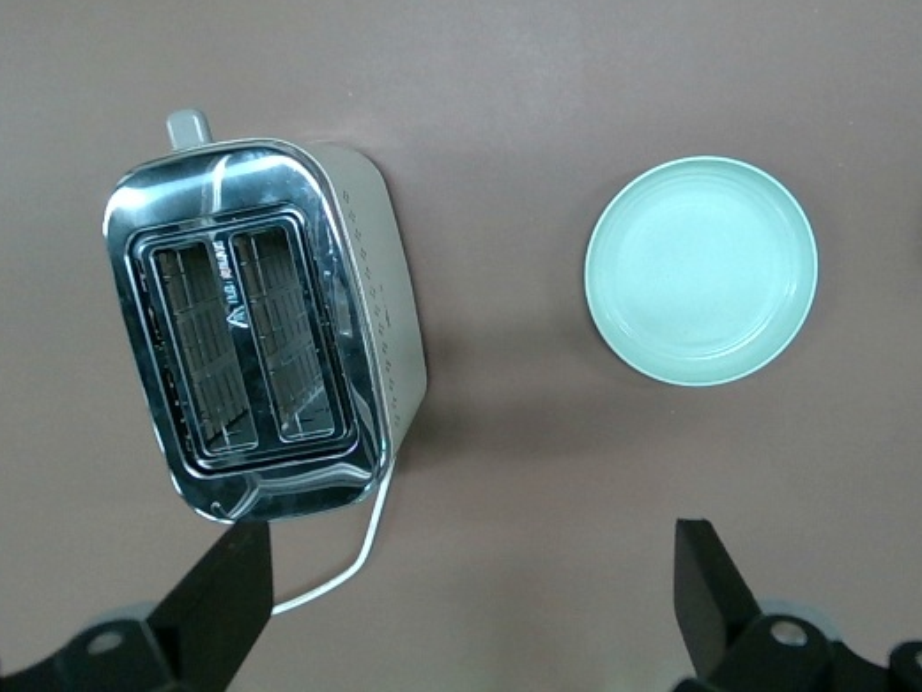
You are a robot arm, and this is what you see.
In which direction and by how much should the end effector translate sideways to align with the steel toaster? Use centimetres. Return JSON. Use signs: + is right. -> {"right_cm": -15.3}
how far do the fingers have to go forward to get to the steel toaster
Use centimetres. Return JSON. -> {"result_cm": 27.9}
